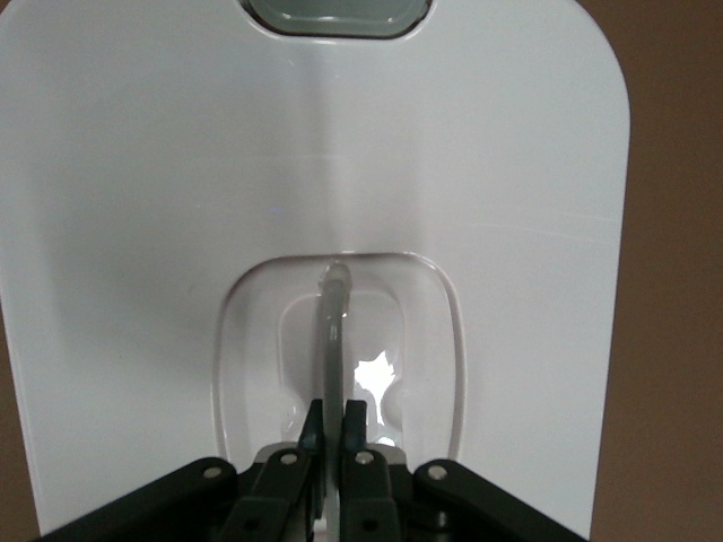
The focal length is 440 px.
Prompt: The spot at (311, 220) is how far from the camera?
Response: about 16.3 centimeters

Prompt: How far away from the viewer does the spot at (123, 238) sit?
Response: about 15.9 centimeters

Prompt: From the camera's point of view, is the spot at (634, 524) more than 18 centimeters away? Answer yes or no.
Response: yes

